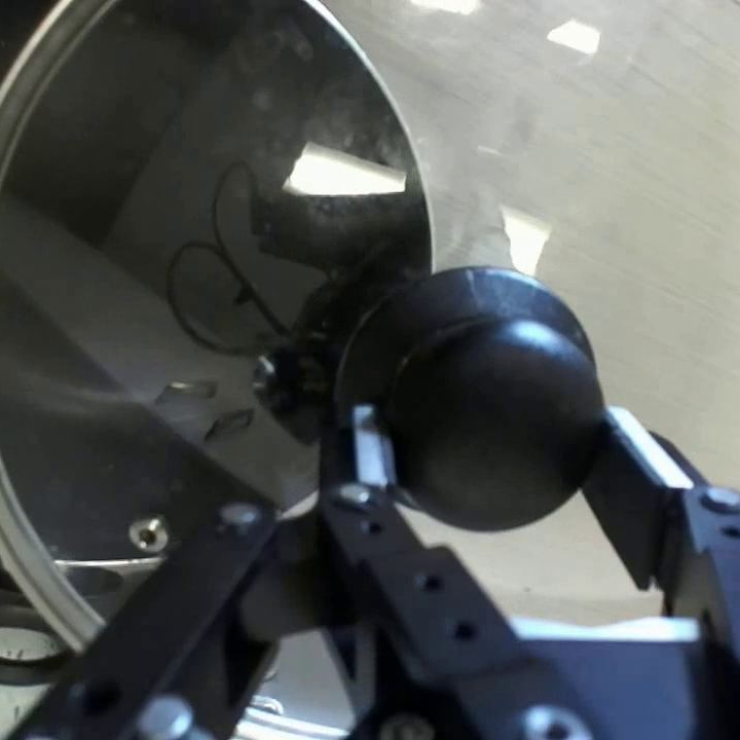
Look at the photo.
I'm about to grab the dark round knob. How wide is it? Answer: About 43 mm.
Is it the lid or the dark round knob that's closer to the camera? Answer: The dark round knob.
